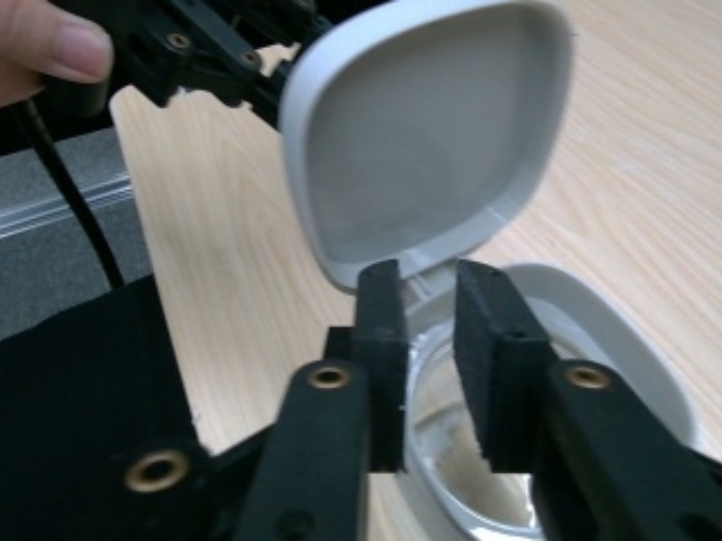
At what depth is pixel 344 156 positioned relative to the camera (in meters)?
0.103

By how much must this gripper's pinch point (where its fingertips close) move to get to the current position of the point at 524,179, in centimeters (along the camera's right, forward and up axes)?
(3.3, 2.9, 3.3)

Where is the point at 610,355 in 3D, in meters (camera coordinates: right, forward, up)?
(0.071, 0.135, -0.024)

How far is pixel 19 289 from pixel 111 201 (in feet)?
0.850

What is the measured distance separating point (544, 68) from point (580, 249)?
0.596 ft

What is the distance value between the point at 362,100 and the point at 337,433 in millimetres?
61

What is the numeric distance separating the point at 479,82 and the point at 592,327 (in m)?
0.078

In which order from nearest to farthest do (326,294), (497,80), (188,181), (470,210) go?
(497,80), (470,210), (326,294), (188,181)

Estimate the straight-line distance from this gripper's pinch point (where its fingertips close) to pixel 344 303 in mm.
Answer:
156

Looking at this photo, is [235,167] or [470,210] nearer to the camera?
[470,210]

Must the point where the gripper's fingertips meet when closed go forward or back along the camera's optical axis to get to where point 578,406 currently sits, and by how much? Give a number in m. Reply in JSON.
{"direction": "back", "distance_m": 0.049}

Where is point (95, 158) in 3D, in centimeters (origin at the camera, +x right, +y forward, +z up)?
(-64.5, 122.3, 27.3)

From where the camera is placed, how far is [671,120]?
343 mm

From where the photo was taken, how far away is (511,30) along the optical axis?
0.114 metres

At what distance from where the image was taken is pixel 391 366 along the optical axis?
0.075 m

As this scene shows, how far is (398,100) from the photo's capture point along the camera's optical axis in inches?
3.82

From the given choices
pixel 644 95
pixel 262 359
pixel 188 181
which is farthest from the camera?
pixel 644 95

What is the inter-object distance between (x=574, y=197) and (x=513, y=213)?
0.181 meters

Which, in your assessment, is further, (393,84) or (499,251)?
(499,251)

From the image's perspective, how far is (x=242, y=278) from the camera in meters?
0.282

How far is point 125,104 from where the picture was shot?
38.8 cm

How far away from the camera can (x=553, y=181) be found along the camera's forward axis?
12.33 inches

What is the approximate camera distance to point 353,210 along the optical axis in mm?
110

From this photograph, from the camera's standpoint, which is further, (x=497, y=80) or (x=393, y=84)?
(x=497, y=80)

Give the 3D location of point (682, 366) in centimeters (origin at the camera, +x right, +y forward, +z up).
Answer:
(15.9, 23.3, -4.7)

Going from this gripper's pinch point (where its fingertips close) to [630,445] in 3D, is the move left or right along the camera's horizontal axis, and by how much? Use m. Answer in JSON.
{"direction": "right", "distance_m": 0.017}

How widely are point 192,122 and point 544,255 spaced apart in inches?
10.58
